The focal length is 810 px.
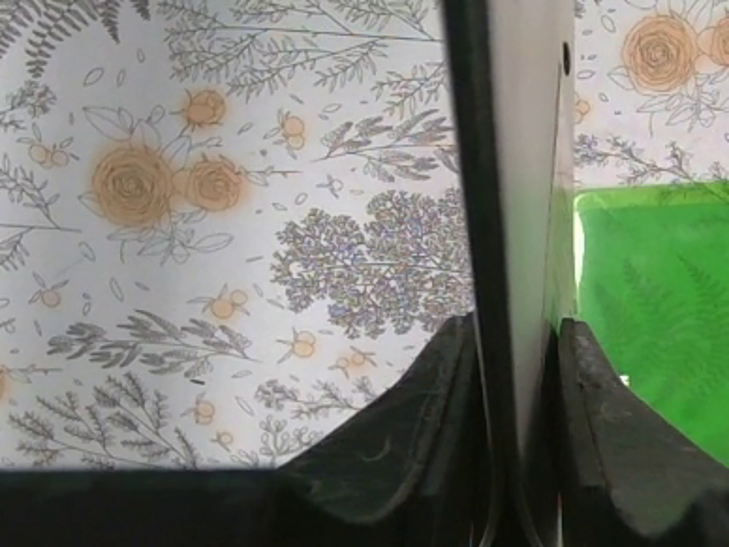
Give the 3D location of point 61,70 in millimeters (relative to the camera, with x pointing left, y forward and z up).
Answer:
(147, 434, 102)

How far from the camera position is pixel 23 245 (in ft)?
1.52

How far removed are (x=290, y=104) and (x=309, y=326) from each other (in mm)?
120

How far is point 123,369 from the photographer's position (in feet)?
1.57

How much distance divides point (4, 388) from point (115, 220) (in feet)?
0.38

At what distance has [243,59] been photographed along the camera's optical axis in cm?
42.0

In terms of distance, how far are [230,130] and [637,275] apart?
22.8 cm

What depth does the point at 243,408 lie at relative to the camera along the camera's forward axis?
1.561 feet

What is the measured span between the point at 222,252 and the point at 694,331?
260 mm

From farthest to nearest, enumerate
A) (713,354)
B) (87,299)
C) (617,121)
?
(87,299)
(713,354)
(617,121)

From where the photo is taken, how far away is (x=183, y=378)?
0.47 meters

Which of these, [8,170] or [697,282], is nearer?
[697,282]

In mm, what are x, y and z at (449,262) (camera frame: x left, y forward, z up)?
(-47, 436, 6)

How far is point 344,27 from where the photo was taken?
1.339ft

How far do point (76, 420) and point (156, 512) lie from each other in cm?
48.3

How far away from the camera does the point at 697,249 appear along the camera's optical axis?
0.42 metres

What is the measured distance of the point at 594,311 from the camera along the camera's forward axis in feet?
1.42

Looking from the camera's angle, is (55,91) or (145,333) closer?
(55,91)

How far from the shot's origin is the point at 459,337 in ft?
0.42

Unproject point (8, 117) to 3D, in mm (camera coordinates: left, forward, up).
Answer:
(175, 444, 79)

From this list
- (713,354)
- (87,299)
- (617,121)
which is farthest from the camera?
(87,299)

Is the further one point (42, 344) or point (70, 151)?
point (42, 344)

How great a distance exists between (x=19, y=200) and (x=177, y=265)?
3.33 inches
